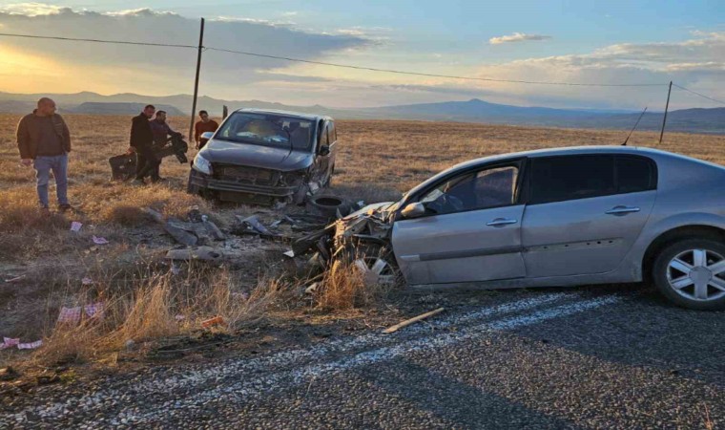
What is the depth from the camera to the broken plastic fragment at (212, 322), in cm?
442.2
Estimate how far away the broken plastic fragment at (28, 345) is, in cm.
453.1
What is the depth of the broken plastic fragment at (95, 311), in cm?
510.9
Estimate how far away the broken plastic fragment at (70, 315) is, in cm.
488.9
